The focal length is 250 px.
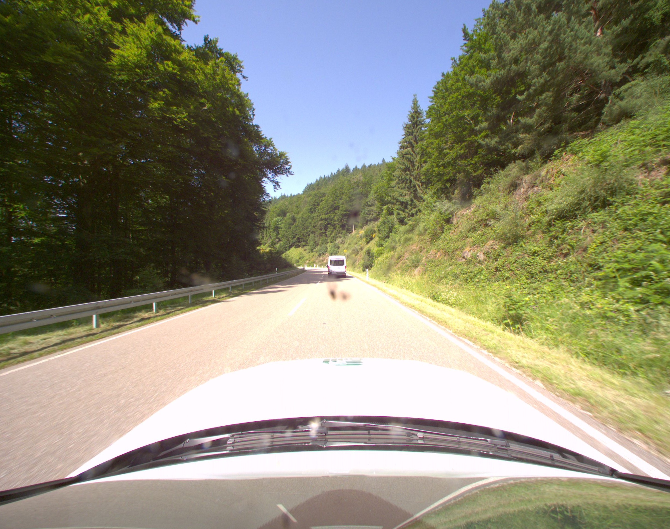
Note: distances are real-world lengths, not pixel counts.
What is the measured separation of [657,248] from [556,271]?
3243 mm

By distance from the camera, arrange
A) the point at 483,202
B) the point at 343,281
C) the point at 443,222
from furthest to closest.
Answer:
the point at 443,222 → the point at 343,281 → the point at 483,202

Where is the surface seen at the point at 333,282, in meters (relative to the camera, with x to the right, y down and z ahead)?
(-0.55, 1.63, 20.80)

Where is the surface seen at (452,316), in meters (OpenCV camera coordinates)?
(3.26, 1.51, 7.20)

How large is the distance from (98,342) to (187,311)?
3.58 meters

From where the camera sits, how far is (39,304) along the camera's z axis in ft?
38.6

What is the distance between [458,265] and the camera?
51.5ft

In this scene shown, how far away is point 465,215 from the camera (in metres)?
22.7

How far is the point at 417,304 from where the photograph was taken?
8.88m

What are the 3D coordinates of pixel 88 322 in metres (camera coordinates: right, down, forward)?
(-7.62, 1.79, 7.60)

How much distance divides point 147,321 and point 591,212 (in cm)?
1527

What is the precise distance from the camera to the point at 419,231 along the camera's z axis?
1136 inches

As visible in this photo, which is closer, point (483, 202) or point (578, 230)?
point (578, 230)

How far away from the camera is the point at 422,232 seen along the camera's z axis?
28.9 meters

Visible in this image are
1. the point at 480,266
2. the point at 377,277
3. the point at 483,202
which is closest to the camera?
the point at 480,266

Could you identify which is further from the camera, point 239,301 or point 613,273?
point 239,301

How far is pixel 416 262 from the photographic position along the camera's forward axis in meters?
21.9

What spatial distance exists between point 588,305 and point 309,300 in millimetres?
8883

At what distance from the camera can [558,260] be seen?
28.4ft

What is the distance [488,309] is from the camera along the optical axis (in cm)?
776

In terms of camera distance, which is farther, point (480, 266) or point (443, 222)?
point (443, 222)

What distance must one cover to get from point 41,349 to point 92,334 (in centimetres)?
101

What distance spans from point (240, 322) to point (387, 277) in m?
16.8
